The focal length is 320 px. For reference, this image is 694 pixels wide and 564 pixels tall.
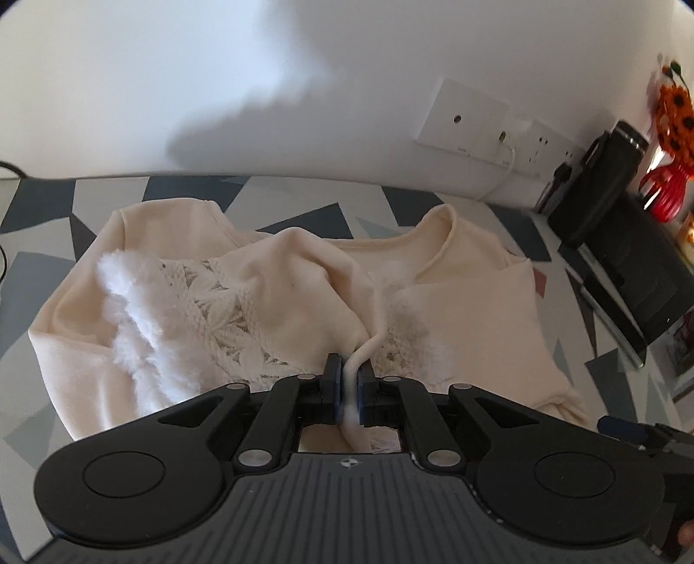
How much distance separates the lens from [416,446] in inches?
2.51

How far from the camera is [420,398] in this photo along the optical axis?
3.53 inches

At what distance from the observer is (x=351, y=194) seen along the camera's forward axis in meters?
0.34

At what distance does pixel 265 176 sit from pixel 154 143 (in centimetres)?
12.8

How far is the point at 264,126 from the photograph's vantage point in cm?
29.0

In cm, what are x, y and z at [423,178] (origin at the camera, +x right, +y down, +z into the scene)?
(9.5, -14.0, 39.4)

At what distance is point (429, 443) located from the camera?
0.07 meters

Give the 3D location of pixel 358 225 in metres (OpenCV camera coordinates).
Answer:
(0.009, -0.059, 0.312)

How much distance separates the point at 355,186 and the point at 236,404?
314 mm

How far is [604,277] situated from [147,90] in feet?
2.24

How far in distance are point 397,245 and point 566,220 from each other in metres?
0.36

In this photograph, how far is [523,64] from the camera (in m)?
0.28

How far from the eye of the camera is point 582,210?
40.9 centimetres

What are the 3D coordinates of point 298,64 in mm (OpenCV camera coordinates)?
(-48, -207, 248)

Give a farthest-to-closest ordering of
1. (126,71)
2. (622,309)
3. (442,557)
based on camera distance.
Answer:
(622,309) > (126,71) > (442,557)

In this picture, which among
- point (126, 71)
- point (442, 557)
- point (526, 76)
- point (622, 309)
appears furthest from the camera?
point (622, 309)

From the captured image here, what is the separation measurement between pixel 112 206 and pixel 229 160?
0.13m

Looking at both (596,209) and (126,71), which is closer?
(126,71)

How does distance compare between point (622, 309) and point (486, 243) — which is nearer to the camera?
point (486, 243)

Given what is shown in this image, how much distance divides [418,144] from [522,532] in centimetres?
38.3

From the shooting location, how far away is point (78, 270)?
15.1 centimetres

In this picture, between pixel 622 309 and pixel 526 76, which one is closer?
pixel 526 76

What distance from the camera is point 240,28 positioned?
0.20 m
